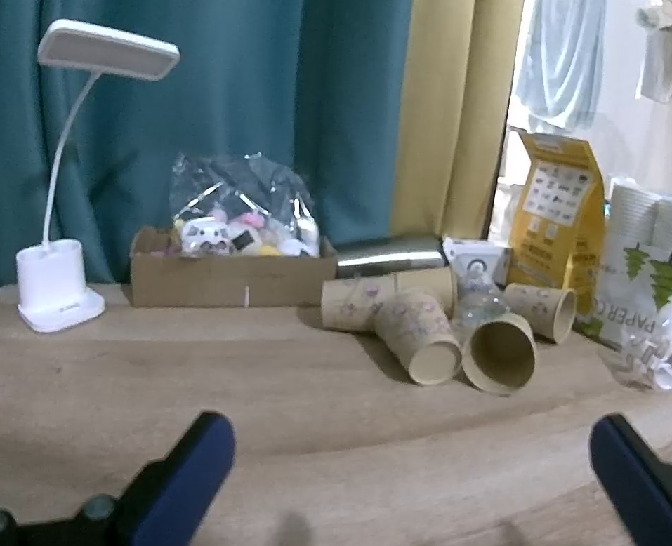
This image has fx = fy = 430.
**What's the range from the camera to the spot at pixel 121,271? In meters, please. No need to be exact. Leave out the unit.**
0.56

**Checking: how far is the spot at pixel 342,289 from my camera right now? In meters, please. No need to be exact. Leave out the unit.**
0.47

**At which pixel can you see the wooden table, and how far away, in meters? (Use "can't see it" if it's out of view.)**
96,377, 0.34 metres

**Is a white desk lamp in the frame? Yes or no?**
Yes

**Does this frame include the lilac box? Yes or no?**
No

